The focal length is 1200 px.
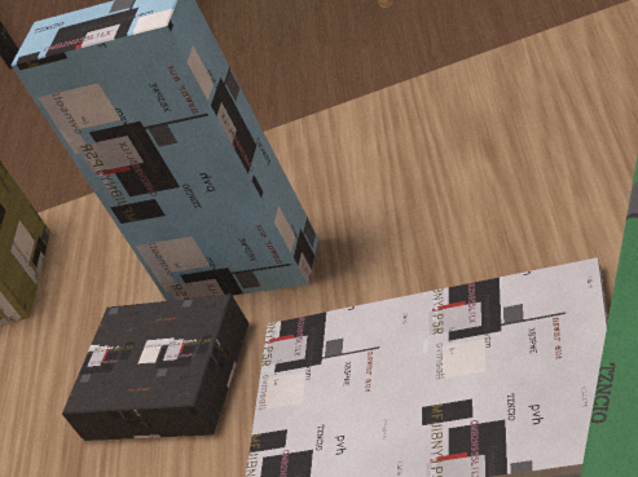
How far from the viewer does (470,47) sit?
7.054ft

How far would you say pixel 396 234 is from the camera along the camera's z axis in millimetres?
709

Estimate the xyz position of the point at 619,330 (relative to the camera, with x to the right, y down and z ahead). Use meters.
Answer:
(0.058, 0.018, 0.236)

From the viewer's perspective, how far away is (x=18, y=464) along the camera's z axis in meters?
0.69

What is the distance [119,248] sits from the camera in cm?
80.2

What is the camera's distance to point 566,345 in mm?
592

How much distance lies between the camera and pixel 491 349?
60.7 centimetres

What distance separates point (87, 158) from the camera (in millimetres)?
660

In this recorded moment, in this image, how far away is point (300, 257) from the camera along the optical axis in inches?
27.59

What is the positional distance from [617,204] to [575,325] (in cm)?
9.4

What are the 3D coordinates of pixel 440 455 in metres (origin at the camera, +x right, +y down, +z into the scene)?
(0.057, 0.103, 0.572)

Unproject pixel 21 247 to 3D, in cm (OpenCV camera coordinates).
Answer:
(-20.1, 0.6, 79.8)

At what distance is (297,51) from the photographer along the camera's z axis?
2359 mm
